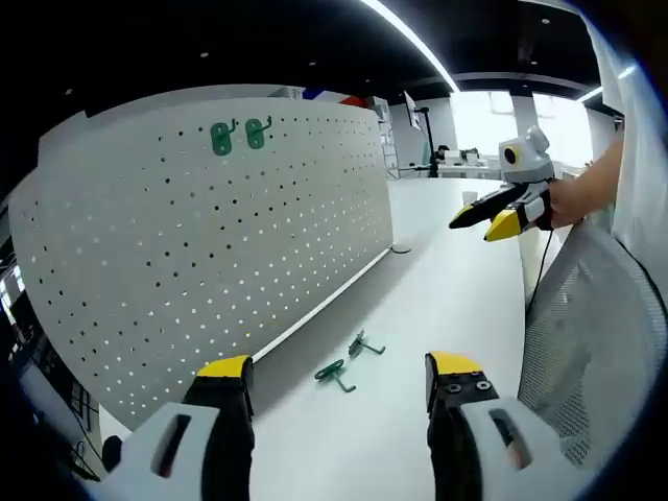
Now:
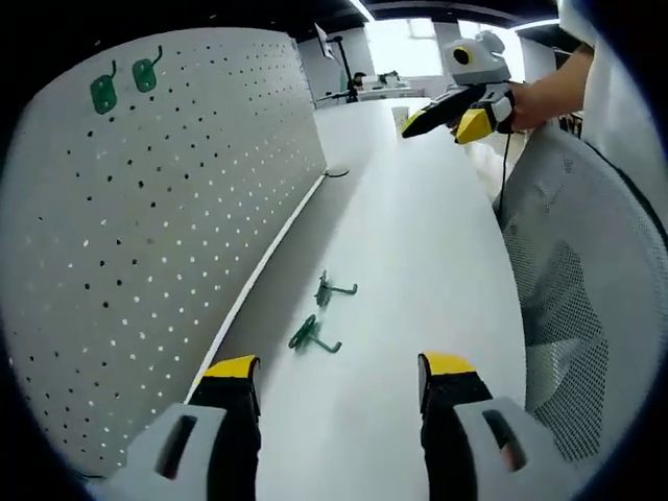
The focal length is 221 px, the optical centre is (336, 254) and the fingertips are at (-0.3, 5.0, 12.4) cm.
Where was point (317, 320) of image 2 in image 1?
[344, 366]
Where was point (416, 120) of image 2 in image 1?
[463, 214]
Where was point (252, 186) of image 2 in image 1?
[324, 246]
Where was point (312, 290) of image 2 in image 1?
[348, 342]
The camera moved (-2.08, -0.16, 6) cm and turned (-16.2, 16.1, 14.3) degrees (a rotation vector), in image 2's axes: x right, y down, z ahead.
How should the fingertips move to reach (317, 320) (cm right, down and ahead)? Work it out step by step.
Same point in image 1: (344, 366)
Lens distortion: too large to triangulate
Depth ~ 24.0 cm
Right of the camera ~ -2.2 cm
Down from the camera ~ 7.4 cm
Offset = (right, down, depth) - fingertips = (-2.2, 7.4, 24.0) - (-0.3, 5.0, 12.4) = (-1.9, 2.4, 11.6) cm
Would closing now pinch that exact spot? no
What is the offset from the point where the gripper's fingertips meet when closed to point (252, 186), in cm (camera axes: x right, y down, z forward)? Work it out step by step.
Same point in image 1: (324, 246)
Lens distortion: small
Corrected for the turn = (324, 246) rotated by (16.2, -16.1, -14.3) degrees = (247, 191)
Disparity in x = 247 - 252 = -5 px, too small to triangulate
Depth ~ 29.0 cm
Right of the camera ~ -12.2 cm
Down from the camera ~ -9.8 cm
Offset = (right, down, depth) - fingertips = (-12.2, -9.8, 29.0) - (-0.3, 5.0, 12.4) = (-11.9, -14.8, 16.6) cm
Would closing now pinch that exact spot? no
